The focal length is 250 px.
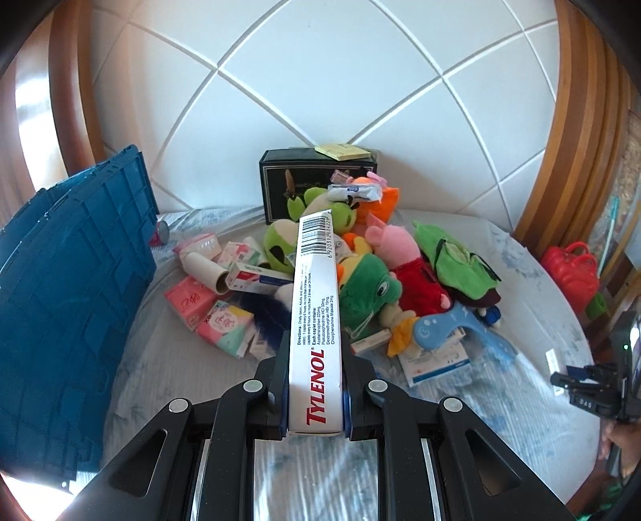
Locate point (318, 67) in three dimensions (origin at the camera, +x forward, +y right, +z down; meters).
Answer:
(0.469, 0.005, -0.525)

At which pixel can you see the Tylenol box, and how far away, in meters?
(317, 321), 0.097 meters

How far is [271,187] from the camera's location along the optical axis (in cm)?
58.7

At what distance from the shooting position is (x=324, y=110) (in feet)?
1.82

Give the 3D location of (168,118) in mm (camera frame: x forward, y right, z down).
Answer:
(532, -442, -463)

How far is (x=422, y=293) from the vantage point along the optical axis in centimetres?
38.3

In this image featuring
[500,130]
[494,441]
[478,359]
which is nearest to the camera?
[494,441]

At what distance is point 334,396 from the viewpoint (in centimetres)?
7.7

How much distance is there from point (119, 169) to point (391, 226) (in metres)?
0.51

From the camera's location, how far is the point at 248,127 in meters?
0.58

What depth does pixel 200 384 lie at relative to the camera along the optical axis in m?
0.35

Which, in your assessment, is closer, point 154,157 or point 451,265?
point 451,265

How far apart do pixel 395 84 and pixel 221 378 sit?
777 millimetres

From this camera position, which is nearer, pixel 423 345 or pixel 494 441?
pixel 494 441

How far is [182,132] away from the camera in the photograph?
0.57 metres

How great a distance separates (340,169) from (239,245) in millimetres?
293

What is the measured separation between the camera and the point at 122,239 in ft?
1.09

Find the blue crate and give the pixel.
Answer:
(68, 281)

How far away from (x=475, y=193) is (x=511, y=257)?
0.26 m
